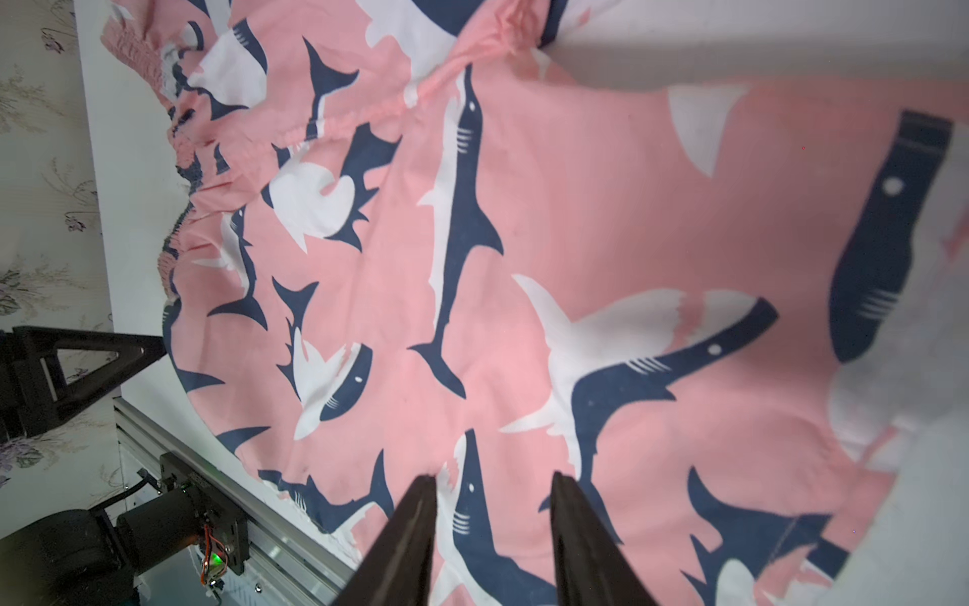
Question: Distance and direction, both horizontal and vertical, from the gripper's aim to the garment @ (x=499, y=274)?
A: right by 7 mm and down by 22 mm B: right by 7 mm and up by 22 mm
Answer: B: right by 7 mm and up by 22 mm

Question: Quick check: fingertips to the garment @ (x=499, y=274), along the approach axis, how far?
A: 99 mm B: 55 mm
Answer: A: 99 mm

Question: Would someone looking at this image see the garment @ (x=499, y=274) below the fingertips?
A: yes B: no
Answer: B: no

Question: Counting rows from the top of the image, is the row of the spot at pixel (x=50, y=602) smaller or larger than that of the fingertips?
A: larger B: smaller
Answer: A: larger

